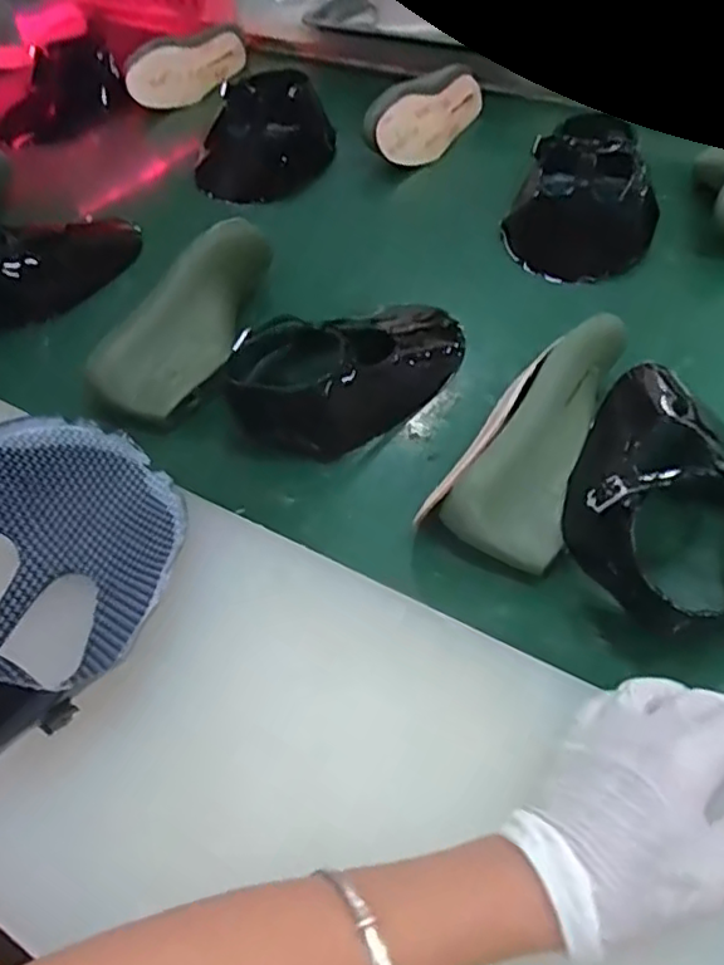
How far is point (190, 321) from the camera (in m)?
0.611
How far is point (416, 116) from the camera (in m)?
0.889
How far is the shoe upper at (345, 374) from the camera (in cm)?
61.1
